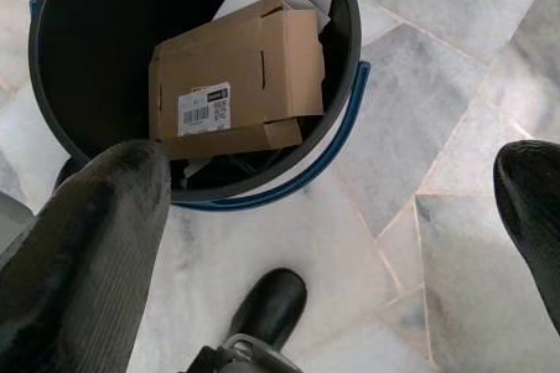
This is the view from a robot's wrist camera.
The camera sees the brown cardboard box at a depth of five hundred twenty-four millimetres.
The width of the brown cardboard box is one hundred forty-four millimetres.
